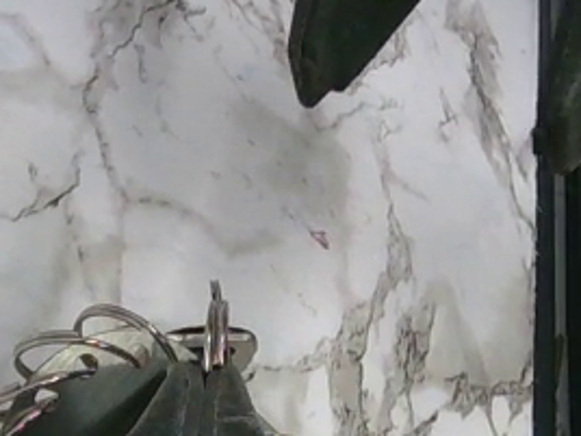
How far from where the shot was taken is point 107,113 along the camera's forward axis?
252 mm

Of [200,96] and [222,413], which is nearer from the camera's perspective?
[222,413]

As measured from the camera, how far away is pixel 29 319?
0.20 m

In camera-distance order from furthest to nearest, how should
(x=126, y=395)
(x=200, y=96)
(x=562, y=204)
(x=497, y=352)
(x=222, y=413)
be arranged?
(x=562, y=204) > (x=497, y=352) > (x=200, y=96) > (x=126, y=395) > (x=222, y=413)

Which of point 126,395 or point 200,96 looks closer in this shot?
point 126,395

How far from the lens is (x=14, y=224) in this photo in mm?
211

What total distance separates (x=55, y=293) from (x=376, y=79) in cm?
19.9

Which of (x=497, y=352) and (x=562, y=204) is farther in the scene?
(x=562, y=204)

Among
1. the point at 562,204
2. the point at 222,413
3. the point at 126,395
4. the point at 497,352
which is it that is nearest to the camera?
the point at 222,413

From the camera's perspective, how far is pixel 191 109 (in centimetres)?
27.9

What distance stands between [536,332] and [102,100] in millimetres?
202

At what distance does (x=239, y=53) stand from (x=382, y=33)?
16.4 centimetres

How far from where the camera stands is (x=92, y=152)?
24.1cm

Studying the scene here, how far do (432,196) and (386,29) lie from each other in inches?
7.89

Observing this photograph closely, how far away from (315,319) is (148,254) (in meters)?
0.06

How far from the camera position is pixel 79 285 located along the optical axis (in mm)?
215

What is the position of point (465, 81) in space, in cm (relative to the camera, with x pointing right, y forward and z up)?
(8.3, 42.0, 6.5)

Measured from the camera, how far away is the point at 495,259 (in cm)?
35.7

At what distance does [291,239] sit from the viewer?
0.28 metres

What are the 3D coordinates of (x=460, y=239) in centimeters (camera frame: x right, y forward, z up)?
(6.8, 34.6, -0.9)

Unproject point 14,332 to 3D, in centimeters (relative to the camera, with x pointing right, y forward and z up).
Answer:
(-6.5, 19.6, -2.7)

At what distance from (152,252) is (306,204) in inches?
2.85

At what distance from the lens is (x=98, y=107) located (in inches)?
9.92
